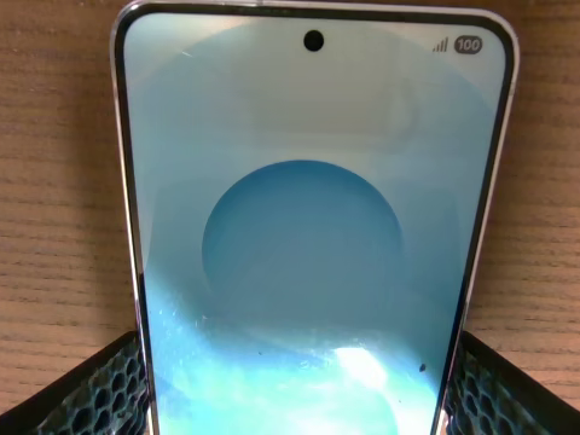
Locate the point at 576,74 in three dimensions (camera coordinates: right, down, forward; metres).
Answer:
(0.055, -0.027, 0.074)

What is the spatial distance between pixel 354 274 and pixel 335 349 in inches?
0.71

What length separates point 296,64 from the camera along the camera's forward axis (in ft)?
0.22

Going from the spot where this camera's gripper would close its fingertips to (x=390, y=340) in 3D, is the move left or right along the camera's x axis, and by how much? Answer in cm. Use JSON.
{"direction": "right", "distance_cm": 2.2}

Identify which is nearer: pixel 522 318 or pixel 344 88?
pixel 344 88

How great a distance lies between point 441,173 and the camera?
0.235ft

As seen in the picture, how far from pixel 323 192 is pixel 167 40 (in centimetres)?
3.8

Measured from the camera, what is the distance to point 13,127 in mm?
78

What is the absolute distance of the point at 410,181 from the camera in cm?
7.2

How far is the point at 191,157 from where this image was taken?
0.07 m

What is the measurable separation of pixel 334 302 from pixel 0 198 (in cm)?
7.3

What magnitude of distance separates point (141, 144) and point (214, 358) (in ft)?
0.15

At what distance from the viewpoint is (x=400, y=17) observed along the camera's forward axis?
0.211ft

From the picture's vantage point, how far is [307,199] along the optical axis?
7.4cm

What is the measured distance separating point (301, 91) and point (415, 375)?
0.211 feet

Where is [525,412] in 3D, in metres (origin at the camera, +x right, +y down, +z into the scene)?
(0.040, 0.033, 0.065)

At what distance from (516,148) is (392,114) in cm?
3.0

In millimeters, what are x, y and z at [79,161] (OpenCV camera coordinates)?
(-43, -11, 80)

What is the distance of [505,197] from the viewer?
82mm

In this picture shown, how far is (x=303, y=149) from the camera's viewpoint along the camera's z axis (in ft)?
0.23

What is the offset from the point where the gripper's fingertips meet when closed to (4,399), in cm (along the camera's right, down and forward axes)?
(-7.3, 1.3, 0.5)

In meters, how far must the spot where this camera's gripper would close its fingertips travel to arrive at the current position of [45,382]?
0.06
